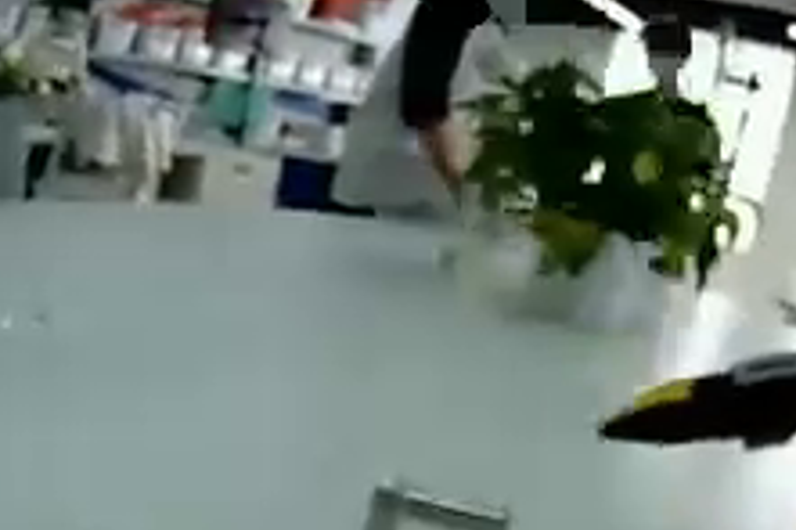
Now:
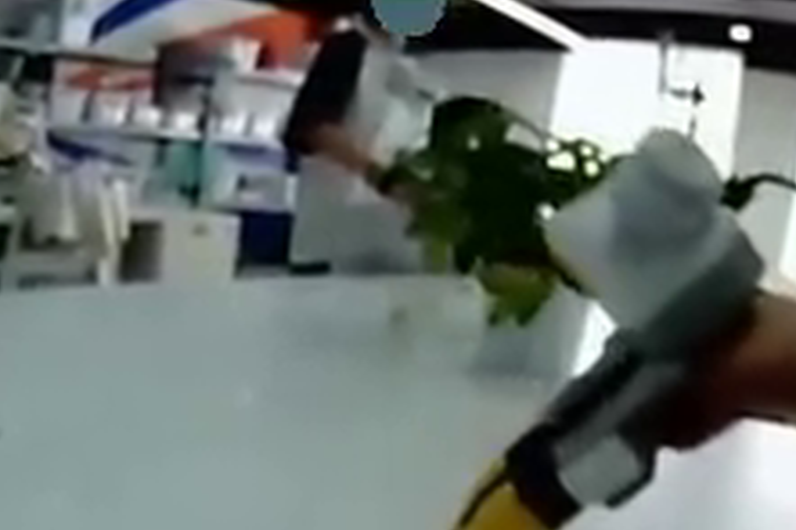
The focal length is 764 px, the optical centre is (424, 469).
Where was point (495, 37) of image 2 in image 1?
[554, 13]
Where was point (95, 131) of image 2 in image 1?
[142, 64]
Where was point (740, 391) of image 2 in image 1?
moved
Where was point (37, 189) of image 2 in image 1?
[82, 113]
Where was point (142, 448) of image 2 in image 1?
[196, 346]
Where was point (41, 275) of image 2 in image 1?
[80, 196]
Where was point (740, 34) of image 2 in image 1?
out of view
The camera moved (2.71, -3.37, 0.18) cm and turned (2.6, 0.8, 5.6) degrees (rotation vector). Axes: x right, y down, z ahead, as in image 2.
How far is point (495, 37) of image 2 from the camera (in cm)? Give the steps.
Same point in image 1: (554, 13)
Lens distortion: too large to triangulate
Depth by eye ~ 499.3 cm
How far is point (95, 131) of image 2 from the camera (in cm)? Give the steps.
Same point in image 1: (142, 64)
Lens distortion: too large to triangulate
Depth by eye ~ 383.1 cm
